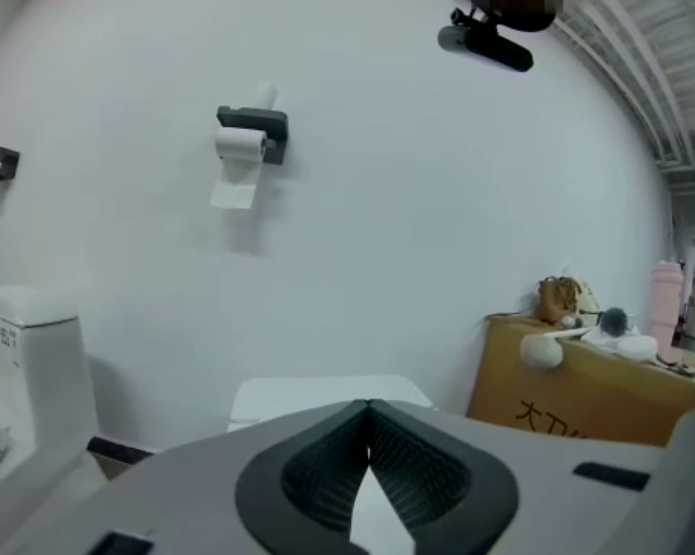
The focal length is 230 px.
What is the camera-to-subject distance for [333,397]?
43.4 cm

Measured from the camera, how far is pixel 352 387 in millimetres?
482

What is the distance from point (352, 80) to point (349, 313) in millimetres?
685

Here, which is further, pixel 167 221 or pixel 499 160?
pixel 499 160

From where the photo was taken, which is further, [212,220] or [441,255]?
[441,255]

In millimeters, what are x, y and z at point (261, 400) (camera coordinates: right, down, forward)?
(-165, 230, 392)

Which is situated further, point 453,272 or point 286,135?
point 453,272

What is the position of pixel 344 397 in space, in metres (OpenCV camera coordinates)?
(-0.009, 0.246, 0.439)

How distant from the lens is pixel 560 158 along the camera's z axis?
74.8cm

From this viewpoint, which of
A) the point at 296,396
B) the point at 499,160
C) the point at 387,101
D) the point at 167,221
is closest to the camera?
the point at 296,396

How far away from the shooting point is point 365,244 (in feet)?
2.036

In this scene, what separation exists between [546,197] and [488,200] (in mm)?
354

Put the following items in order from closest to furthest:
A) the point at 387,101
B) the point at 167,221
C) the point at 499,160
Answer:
1. the point at 167,221
2. the point at 387,101
3. the point at 499,160

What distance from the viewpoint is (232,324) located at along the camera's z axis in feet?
1.873

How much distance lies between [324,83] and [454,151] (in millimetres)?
443

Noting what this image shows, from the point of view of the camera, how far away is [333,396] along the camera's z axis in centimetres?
44.0

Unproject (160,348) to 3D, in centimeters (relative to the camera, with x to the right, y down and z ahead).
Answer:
(-52.2, 18.9, 53.6)

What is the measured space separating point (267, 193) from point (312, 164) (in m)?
0.138

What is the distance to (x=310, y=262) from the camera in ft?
1.962

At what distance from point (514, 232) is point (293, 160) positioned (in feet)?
2.517

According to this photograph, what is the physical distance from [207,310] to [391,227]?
21.25 inches

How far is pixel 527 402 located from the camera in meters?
0.485

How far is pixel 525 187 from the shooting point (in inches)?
28.07
